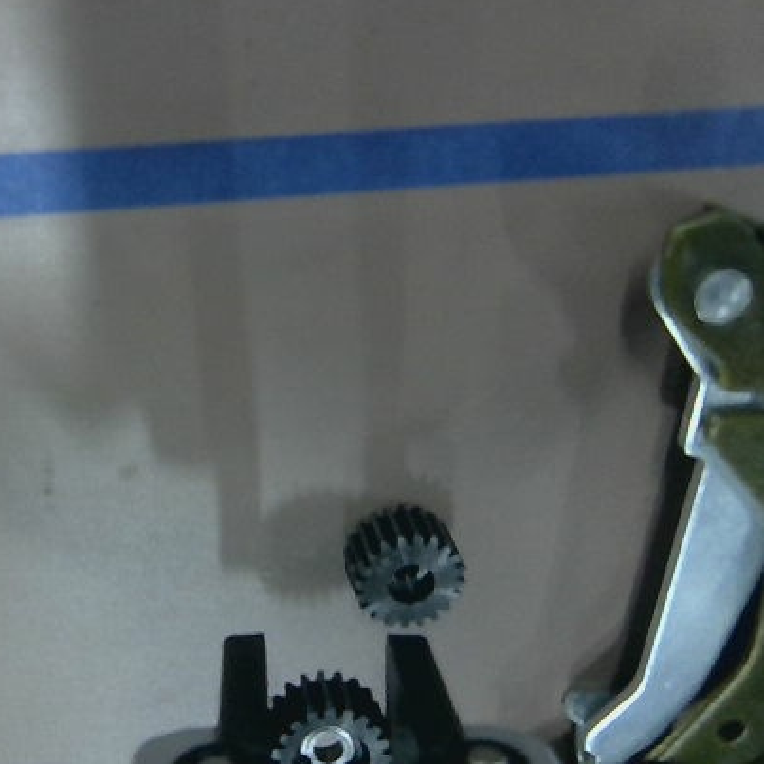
Quick check: the small dark toothed bearing gear at [400, 556] wider than 2 inches?
no
what depth is the small dark toothed bearing gear at [400, 556] at
[inches]
6.3 inches
